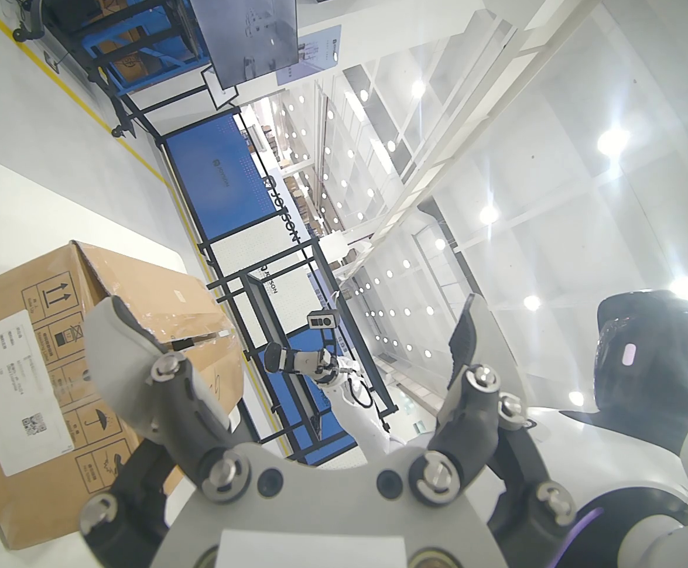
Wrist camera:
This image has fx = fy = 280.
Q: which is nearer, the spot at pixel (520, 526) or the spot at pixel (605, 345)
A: The spot at pixel (520, 526) is nearer.
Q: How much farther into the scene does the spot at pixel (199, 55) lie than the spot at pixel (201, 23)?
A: About 0.43m.
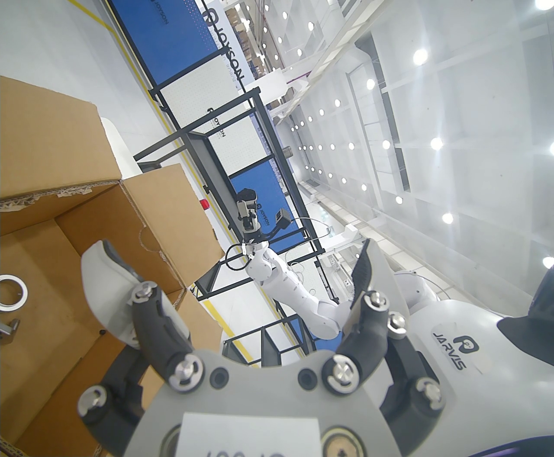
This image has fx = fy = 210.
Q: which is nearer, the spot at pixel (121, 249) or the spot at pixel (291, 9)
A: The spot at pixel (121, 249) is nearer.
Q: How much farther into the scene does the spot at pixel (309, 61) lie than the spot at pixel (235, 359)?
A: About 2.94m.
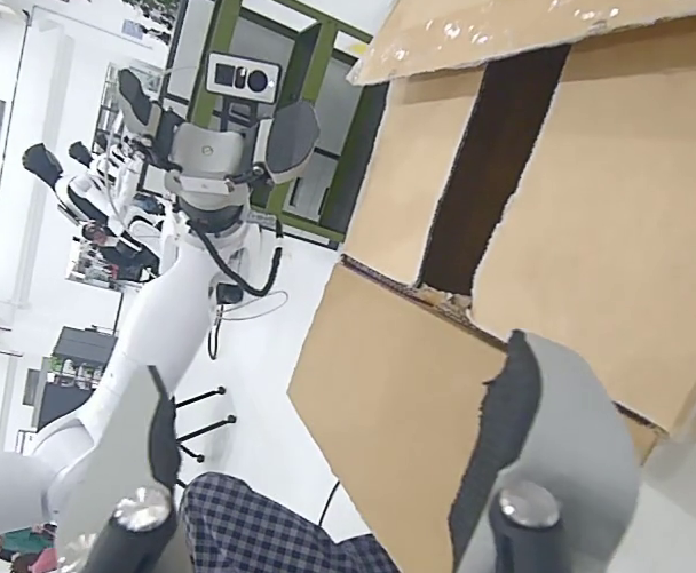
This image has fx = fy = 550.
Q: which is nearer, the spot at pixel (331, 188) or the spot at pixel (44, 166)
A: The spot at pixel (331, 188) is nearer.
